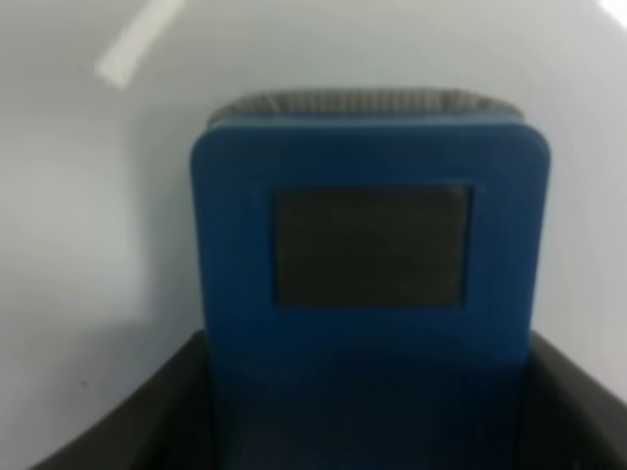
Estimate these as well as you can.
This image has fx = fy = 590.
Does the photo show an eraser? Reply YES or NO.
Answer:
YES
